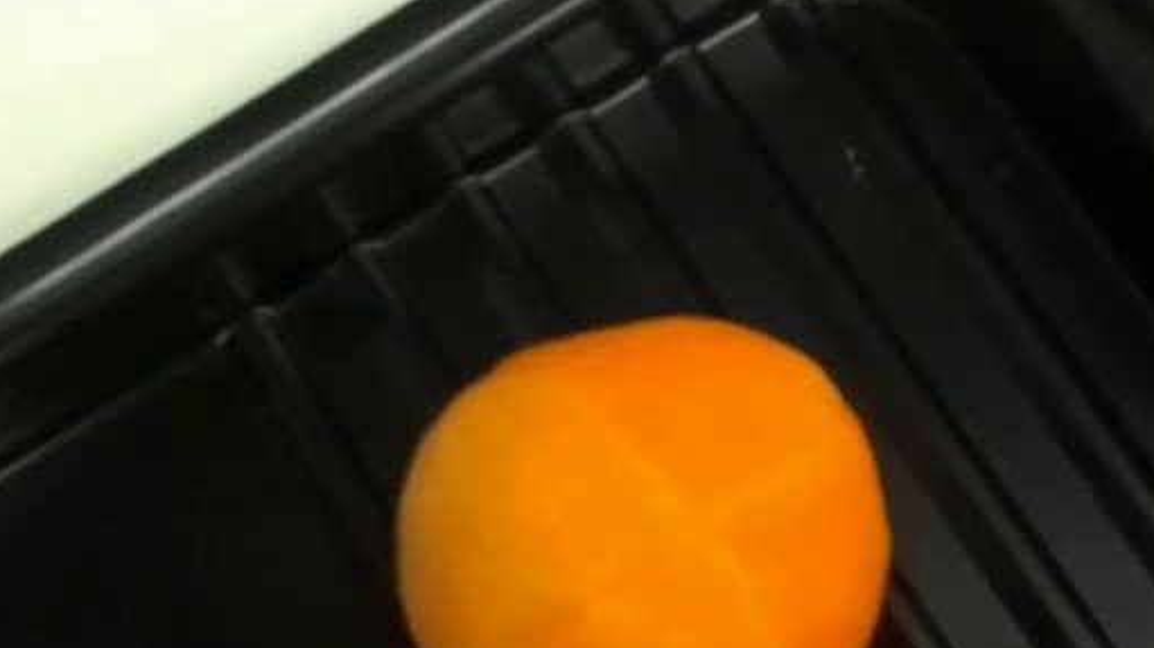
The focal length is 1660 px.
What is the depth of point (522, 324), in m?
0.225
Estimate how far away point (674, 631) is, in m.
0.175
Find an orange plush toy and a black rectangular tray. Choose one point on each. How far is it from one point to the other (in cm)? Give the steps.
Orange plush toy: pixel (642, 554), depth ≈ 17.5 cm
Black rectangular tray: pixel (84, 226), depth ≈ 20.7 cm
Difference in the image plane ≈ 7.6 cm
Depth difference = 20.7 - 17.5 = 3.2 cm
Distance = √(difference in the image plane² + depth difference²) = √(7.6² + 3.2²) = 8.2 cm
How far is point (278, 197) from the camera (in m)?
0.209
